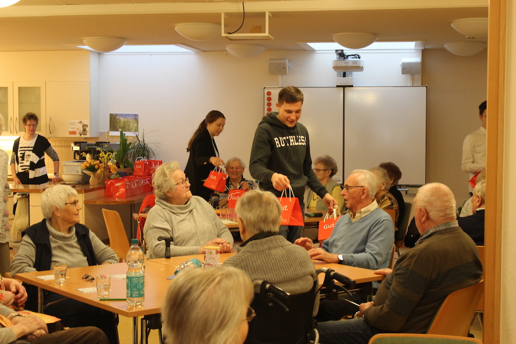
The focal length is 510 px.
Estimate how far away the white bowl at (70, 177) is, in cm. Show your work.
Edge pixels: (61, 177), (82, 177)
Actual span ≈ 28.0 cm
Span in pixels = 82 − 61 = 21 px
Depth = focal length × actual span ÷ span in pixels = 510 × 28.0 ÷ 21 = 680.0 cm
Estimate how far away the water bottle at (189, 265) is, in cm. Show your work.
Edge pixels: (174, 271), (201, 262)
Actual span ≈ 15.8 cm
Span in pixels = √((201 − 174)² + (271 − 262)²) = 28 px
Depth = focal length × actual span ÷ span in pixels = 510 × 15.8 ÷ 28 = 287.8 cm
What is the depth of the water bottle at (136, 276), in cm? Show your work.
Edge pixels: (135, 238), (135, 305)
Actual span ≈ 29.4 cm
Span in pixels = 305 − 238 = 67 px
Depth = focal length × actual span ÷ span in pixels = 510 × 29.4 ÷ 67 = 223.8 cm
